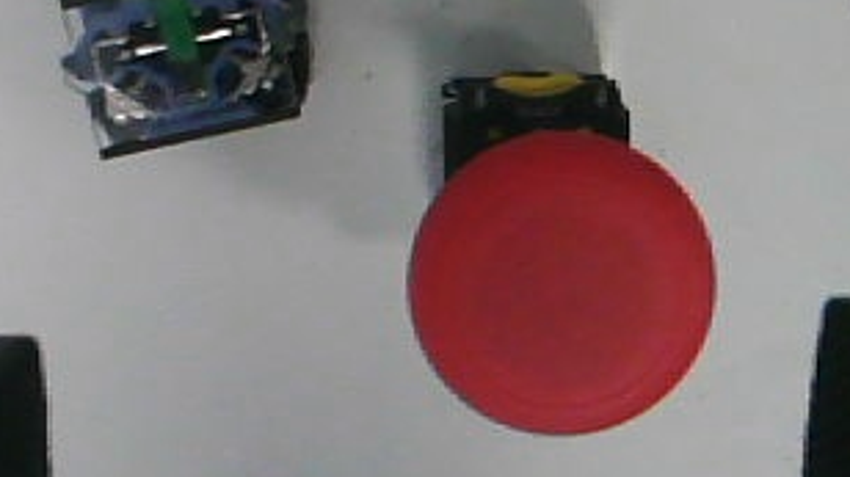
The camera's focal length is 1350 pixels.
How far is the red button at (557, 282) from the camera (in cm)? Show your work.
True size ≈ 3.7 cm
Edges: (409, 282), (713, 282)
Size in the image = 713 - 409 = 304 px
Depth = focal length * true size / size in the image = 1350 * 3.7 / 304 = 16.4 cm
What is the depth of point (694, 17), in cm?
23.8
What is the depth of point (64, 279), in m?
0.237
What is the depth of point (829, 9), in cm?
24.0
